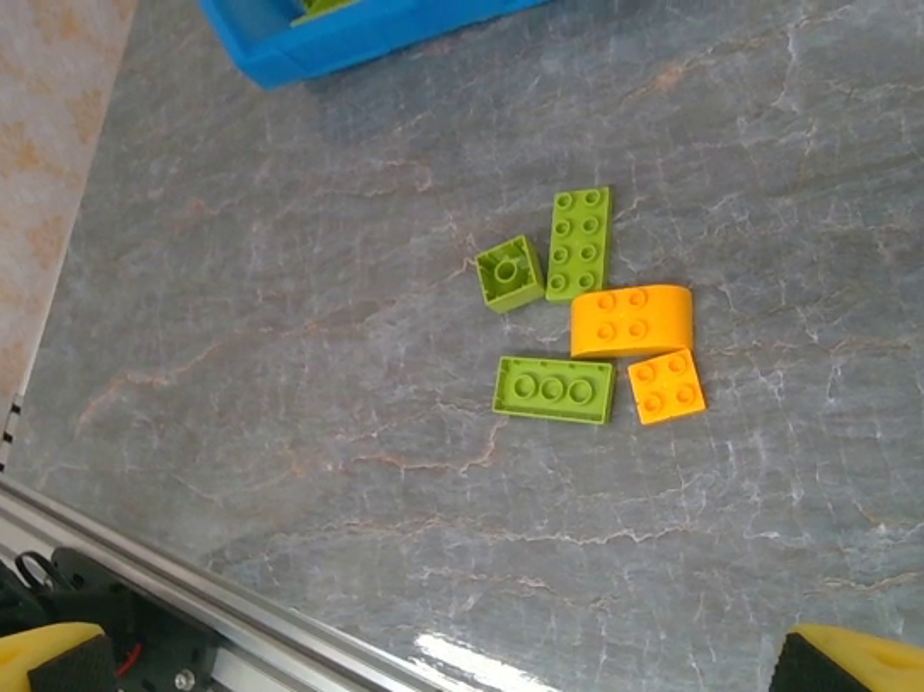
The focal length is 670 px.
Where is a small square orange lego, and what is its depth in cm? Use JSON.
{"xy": [665, 384], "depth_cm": 33.3}
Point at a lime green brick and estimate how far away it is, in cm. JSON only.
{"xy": [537, 387], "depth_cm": 36.8}
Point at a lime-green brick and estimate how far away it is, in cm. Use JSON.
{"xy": [510, 273], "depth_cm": 38.5}
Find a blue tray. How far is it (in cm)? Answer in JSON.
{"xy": [280, 51], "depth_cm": 45.4}
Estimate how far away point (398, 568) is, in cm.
40.1
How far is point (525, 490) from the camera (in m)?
0.369
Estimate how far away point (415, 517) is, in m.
0.401
